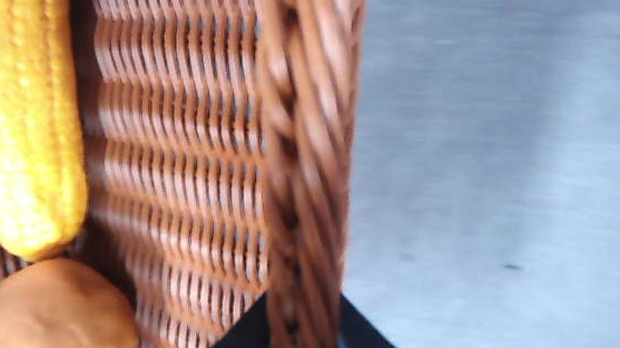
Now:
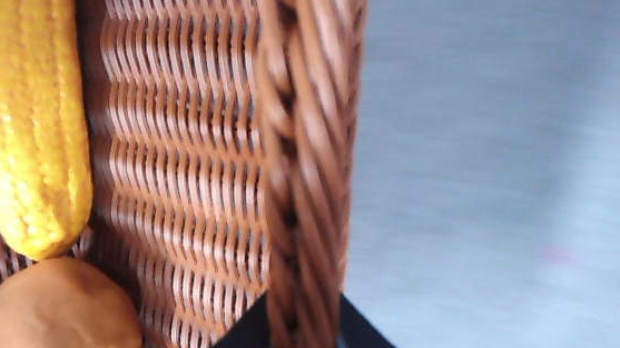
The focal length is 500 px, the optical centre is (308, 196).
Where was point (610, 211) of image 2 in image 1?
[382, 197]
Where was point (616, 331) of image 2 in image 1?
[417, 302]
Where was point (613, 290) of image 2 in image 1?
[404, 266]
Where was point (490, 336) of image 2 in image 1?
hidden
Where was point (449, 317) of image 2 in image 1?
hidden
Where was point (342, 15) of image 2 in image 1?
moved
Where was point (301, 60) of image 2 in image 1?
moved
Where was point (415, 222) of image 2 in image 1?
hidden
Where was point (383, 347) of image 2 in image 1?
on the gripper
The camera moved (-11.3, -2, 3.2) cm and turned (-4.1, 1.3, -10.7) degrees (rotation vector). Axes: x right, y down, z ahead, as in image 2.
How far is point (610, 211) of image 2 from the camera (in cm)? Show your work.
Same point in image 1: (382, 197)
Lens distortion: small
Without the rotation = (382, 197) rotated by (4.1, -1.3, 10.7) degrees = (372, 174)
Parallax in x = 372 - 610 = -238 px
Pixels from centre = 372 - 308 = 64 px
Depth = (focal length * move right - pixels from centre * move ahead) / parallax = (500 * (-11.3) - 64 * 3.2) / (-238) = (-5650 - 204.8) / (-238) = -5854.8 / (-238) = 24.6 cm
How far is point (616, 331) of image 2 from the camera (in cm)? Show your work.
Same point in image 1: (417, 302)
Lens distortion: small
Without the rotation = (417, 302) rotated by (4.1, -1.3, 10.7) degrees = (386, 282)
Parallax in x = 386 - 616 = -230 px
Pixels from centre = 386 - 308 = 78 px
Depth = (focal length * move right - pixels from centre * move ahead) / parallax = (500 * (-11.3) - 78 * 3.2) / (-230) = (-5650 - 249.6) / (-230) = -5899.6 / (-230) = 25.7 cm
